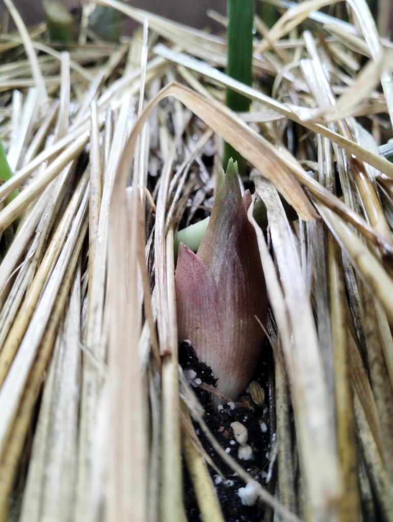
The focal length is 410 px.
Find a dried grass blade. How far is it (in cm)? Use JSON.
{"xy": [237, 140], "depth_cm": 8.7}
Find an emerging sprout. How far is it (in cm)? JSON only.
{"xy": [225, 290], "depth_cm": 9.7}
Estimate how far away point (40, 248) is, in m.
0.103
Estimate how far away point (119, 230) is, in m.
0.071
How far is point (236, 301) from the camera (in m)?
0.096
